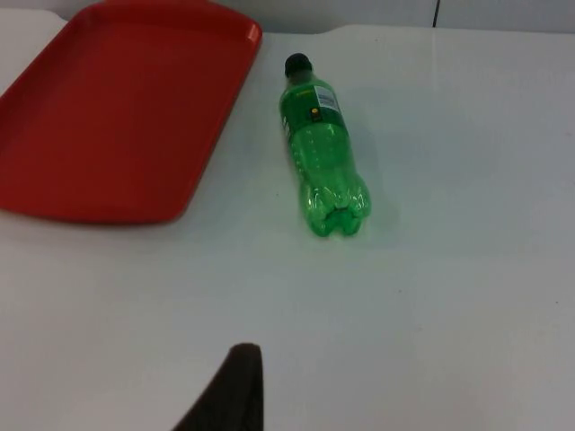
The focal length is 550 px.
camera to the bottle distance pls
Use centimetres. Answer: approx. 46.5 cm
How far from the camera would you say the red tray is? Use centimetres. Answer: approx. 60.5 cm
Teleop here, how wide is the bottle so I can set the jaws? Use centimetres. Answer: approx. 5.6 cm
